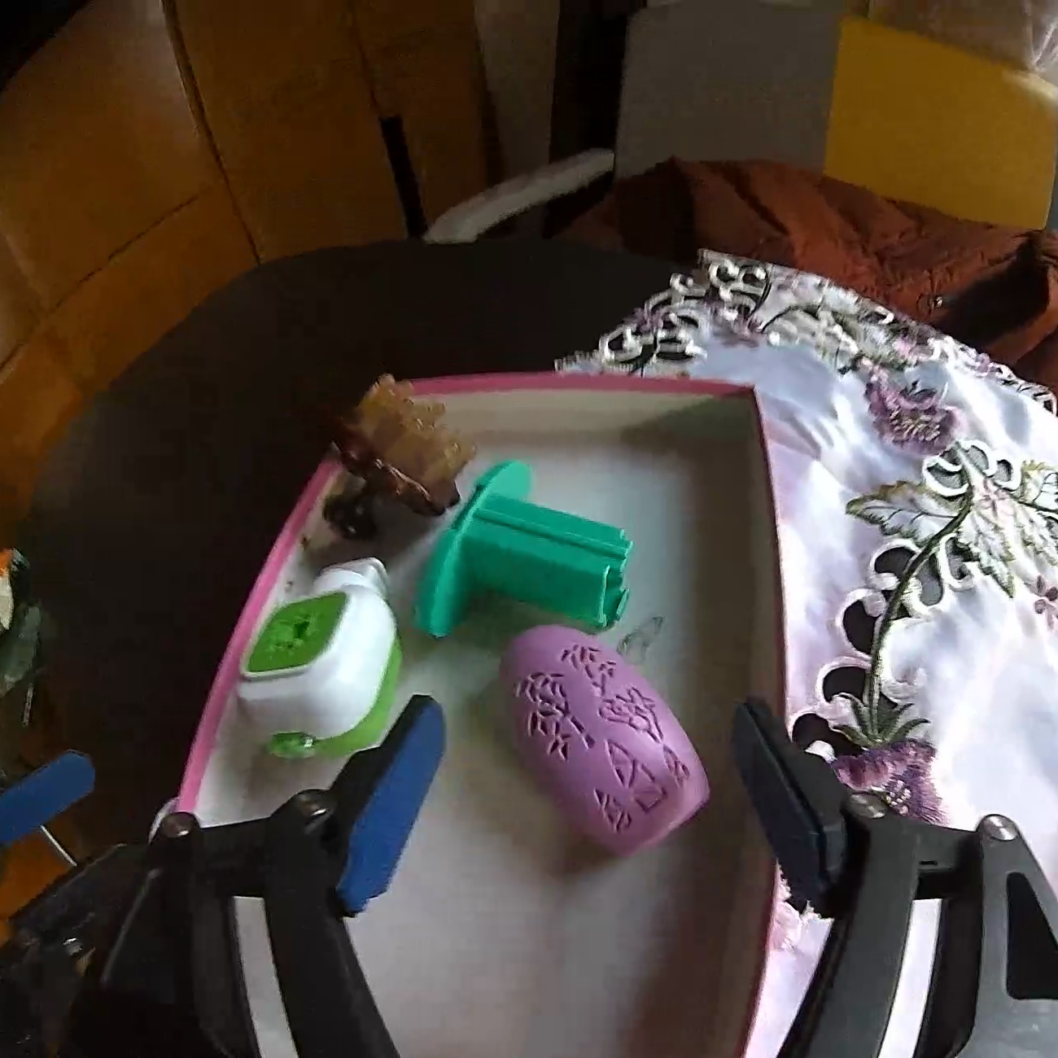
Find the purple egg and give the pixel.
[603, 745]

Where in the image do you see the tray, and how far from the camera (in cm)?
[770, 570], 15 cm

